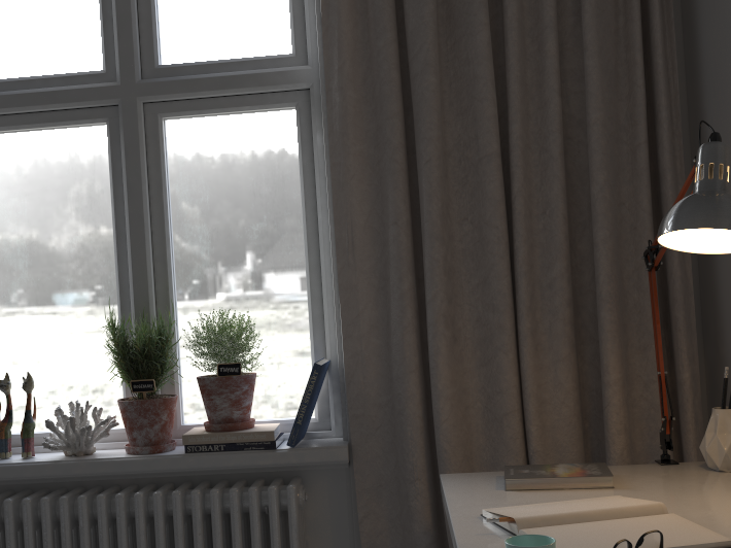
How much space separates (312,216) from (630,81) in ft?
2.81

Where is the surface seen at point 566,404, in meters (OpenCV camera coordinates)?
(0.47, 0.31, 2.16)

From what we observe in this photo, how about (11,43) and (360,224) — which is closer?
(360,224)

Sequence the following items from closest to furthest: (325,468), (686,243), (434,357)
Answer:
(686,243)
(434,357)
(325,468)

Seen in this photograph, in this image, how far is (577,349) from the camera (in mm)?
2212

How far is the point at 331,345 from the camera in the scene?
240 centimetres

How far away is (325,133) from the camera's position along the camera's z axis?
2.35m

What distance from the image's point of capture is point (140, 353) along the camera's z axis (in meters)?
2.29

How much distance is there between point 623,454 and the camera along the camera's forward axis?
2086mm

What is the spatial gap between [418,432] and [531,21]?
103cm

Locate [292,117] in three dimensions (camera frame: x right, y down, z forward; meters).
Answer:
(-0.20, -0.42, 2.48)

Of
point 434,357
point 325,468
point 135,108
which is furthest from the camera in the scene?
point 135,108

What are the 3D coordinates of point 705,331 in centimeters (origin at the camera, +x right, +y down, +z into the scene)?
(83, 14, 227)

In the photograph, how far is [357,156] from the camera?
2246 millimetres

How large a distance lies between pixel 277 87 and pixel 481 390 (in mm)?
959

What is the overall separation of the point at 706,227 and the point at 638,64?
82 cm

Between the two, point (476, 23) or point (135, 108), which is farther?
point (135, 108)

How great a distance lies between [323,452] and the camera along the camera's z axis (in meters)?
2.23

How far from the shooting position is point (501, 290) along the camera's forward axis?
7.13 feet

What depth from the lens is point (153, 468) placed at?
2.24m

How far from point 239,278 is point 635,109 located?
1.09 m

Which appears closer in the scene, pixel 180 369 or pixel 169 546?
pixel 169 546

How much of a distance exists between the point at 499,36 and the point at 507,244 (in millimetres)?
527
